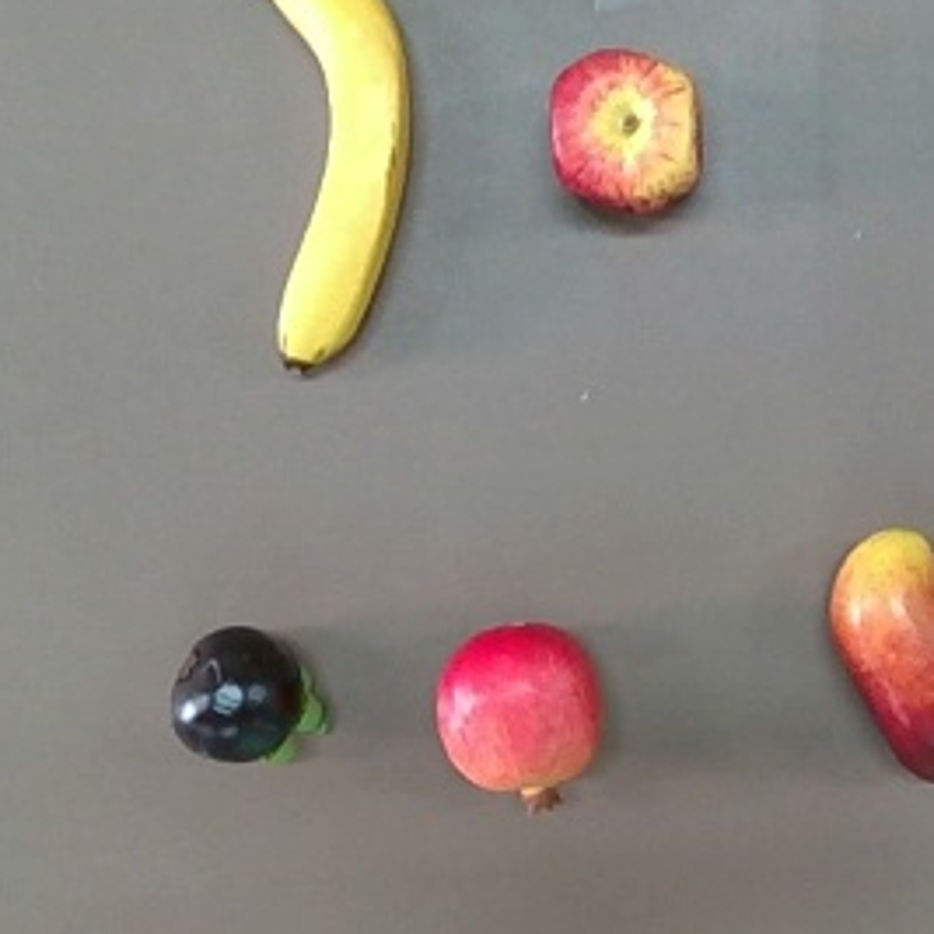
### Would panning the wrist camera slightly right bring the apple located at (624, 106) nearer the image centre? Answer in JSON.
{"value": "yes"}

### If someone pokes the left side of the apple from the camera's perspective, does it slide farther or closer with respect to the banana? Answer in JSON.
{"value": "farther"}

